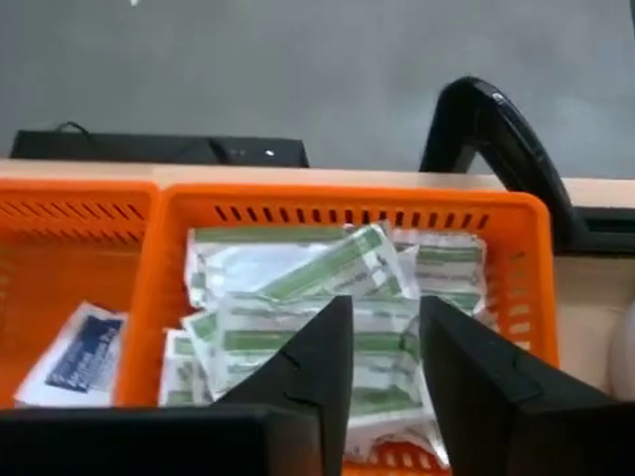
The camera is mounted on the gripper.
Input: How far into the scene is the orange tray at column 506, row 217, counting from the camera? A rough figure will do.
Output: roughly 165mm
Input: How far does the orange tray at column 506, row 217 sit to either side of the jaws? A rough figure will do.
Output: right by 50mm
Input: Homework: in the wrist camera image, how far above or below the gripper axis is the packet at column 70, row 377? A rough figure will do.
Output: down by 67mm
Input: Estimate the left/right move needed to align the gripper with the packet at column 70, row 377. A rough figure will do.
Output: left by 131mm
Input: depth of the packet at column 70, row 377
A rough figure will do.
Output: roughly 186mm
